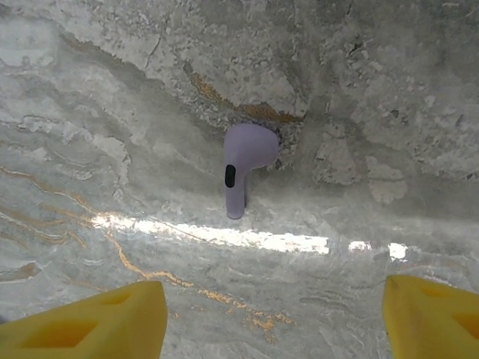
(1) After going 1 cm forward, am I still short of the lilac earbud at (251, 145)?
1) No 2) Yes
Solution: 2) Yes
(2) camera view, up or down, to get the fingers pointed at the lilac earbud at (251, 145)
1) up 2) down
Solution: 1) up
